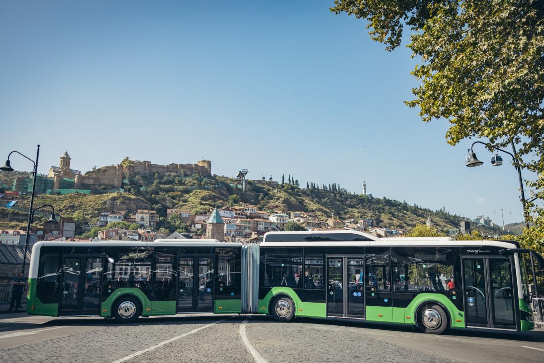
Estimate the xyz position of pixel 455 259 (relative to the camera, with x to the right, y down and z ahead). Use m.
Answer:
(5.47, 2.32, 12.02)

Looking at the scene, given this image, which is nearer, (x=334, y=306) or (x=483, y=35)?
(x=483, y=35)

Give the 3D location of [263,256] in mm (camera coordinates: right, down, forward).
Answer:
(-317, 2673, 14438)

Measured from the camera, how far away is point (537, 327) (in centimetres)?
1427

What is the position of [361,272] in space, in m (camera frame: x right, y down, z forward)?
(2.92, 2.96, 13.06)

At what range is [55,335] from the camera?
1052 cm

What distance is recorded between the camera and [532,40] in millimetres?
9289

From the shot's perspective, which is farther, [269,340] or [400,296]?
[400,296]

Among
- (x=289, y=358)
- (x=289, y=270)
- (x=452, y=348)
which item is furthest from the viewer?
(x=289, y=270)

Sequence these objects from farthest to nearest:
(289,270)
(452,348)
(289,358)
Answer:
(289,270)
(452,348)
(289,358)

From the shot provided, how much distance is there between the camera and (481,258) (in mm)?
11789

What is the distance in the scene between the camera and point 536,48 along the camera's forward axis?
9.11 m

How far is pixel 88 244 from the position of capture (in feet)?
44.6

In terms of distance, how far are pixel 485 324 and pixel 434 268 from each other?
196 cm

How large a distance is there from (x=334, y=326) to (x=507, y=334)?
5291 mm

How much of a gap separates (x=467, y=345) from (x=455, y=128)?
602 centimetres

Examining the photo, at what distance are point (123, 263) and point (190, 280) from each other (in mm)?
2323

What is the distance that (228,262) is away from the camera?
14.3 meters

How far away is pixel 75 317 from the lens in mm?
14867

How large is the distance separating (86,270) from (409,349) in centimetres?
1027

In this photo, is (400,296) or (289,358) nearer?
(289,358)

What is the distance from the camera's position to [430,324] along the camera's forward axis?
12.1 m

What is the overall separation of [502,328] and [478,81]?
679 centimetres
